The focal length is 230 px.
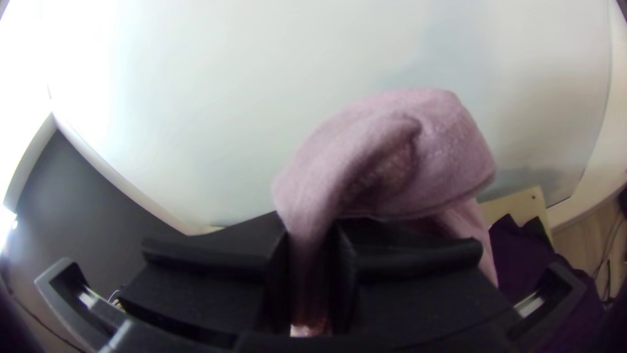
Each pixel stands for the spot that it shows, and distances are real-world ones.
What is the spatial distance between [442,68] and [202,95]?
0.40m

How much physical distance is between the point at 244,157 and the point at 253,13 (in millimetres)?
326

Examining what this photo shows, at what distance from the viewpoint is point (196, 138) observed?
1.591ft

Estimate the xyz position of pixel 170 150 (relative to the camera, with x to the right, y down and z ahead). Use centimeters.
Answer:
(-41.8, 0.0, 55.6)

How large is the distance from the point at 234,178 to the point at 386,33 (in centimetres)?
50.5

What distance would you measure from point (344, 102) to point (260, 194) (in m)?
0.39

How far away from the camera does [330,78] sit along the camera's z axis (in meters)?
0.31

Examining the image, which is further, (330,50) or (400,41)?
(330,50)

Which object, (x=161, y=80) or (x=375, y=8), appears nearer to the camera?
(x=375, y=8)

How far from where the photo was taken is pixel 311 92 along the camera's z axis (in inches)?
13.07

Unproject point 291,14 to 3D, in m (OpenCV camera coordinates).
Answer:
(-0.028, -0.171, 0.245)

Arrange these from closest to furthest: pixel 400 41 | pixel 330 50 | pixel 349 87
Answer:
pixel 400 41
pixel 330 50
pixel 349 87

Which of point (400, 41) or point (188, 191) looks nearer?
point (400, 41)

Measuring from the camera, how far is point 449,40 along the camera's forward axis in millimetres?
222

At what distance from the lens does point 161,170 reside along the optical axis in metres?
0.67

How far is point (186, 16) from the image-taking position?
25.7 centimetres

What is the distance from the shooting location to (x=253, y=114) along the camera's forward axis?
0.39m

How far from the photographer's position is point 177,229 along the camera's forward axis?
5.203 feet

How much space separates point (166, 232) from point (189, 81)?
175.3 cm

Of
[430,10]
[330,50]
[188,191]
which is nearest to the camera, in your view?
[430,10]

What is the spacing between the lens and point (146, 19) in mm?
262

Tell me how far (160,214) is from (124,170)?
0.69m

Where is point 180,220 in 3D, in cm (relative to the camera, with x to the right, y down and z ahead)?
(-83.1, 44.1, 117.1)
